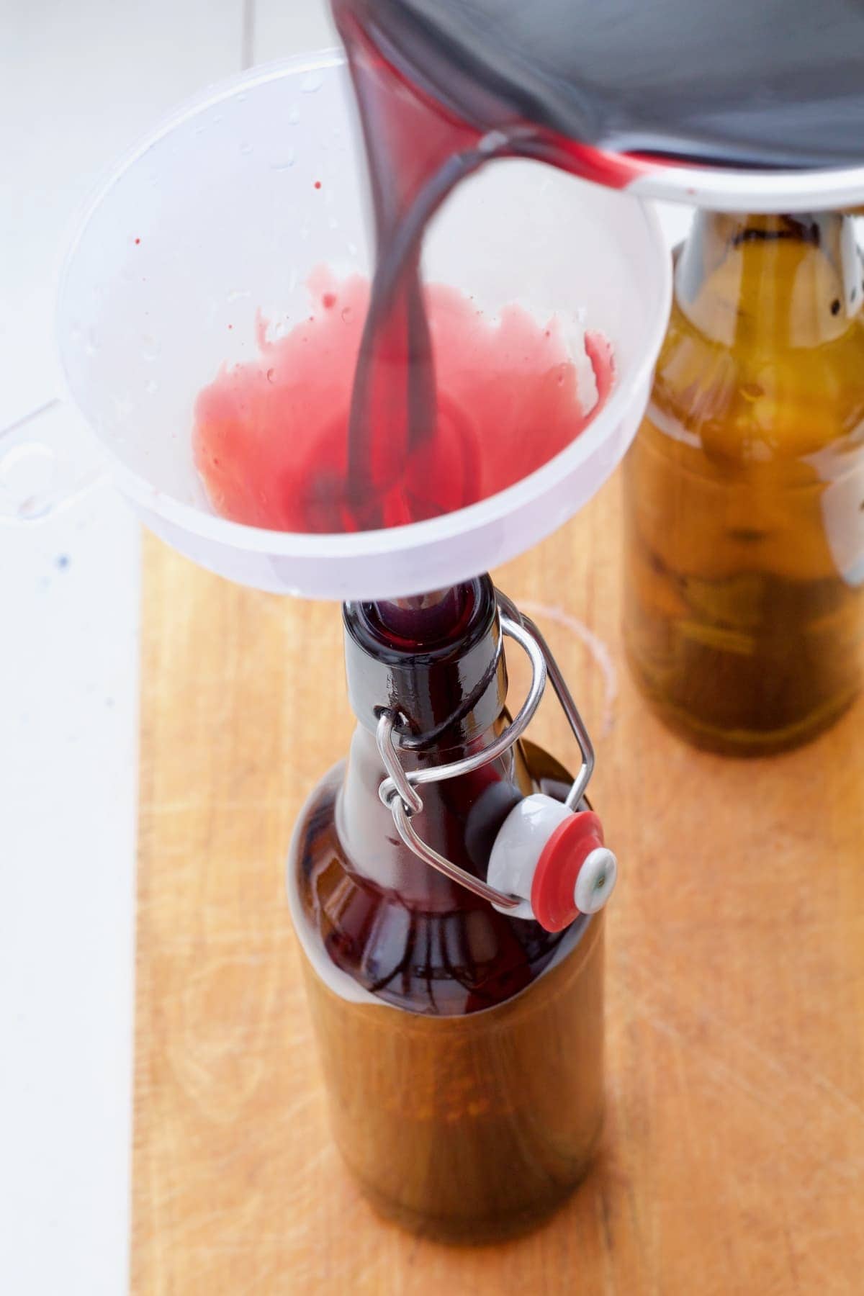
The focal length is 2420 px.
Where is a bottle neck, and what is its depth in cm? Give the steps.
Location: (430, 730)
Opposite edges: (423, 906), (433, 597)
Size in the image = sqrt((433 - 423)^2 + (906 - 597)^2) = 309 px
Physical size: about 5.7 cm
Distance from the camera = focal length * physical size / size in the image = 2420 * 5.7 / 309 = 44.6 cm
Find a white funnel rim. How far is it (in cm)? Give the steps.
Location: (415, 531)
Opposite edges: (63, 271), (586, 458)
Size in the image = sqrt((586 - 63)^2 + (458 - 271)^2) = 555 px
Physical size: about 8.8 cm
Distance from the camera = focal length * physical size / size in the image = 2420 * 8.8 / 555 = 38.4 cm
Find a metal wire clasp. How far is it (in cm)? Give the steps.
Location: (412, 779)
Opposite edges: (415, 855), (549, 649)
Size in the image = sqrt((549 - 415)^2 + (855 - 649)^2) = 246 px
Physical size: about 4.6 cm
Distance from the camera = focal length * physical size / size in the image = 2420 * 4.6 / 246 = 45.3 cm
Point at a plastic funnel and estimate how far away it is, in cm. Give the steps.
Location: (261, 255)
Opposite edges: (64, 281), (649, 359)
Size in the image = sqrt((649 - 64)^2 + (359 - 281)^2) = 590 px
Physical size: about 10.8 cm
Distance from the camera = focal length * physical size / size in the image = 2420 * 10.8 / 590 = 44.3 cm
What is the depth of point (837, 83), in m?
0.441
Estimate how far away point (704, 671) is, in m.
0.607
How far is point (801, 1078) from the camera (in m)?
0.571
